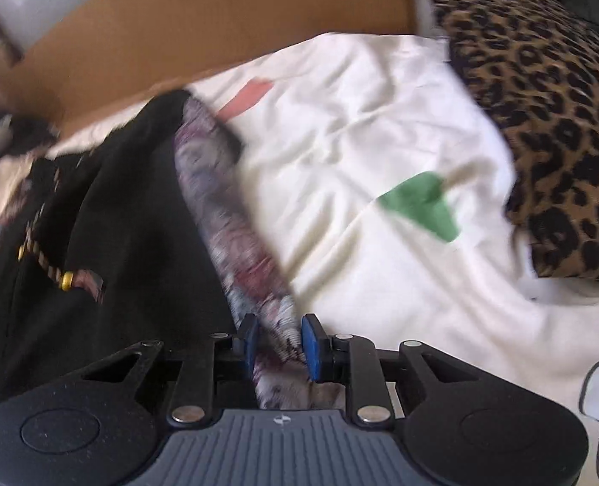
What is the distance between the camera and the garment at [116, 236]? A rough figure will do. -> Close to 21 centimetres.
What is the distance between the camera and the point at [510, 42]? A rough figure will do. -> Close to 16 centimetres.
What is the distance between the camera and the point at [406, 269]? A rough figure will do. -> Close to 16 centimetres.
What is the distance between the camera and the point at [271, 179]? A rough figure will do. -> Close to 23 centimetres.
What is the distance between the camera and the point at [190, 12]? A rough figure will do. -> Close to 36 centimetres.
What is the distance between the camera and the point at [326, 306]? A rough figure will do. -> Close to 17 centimetres.
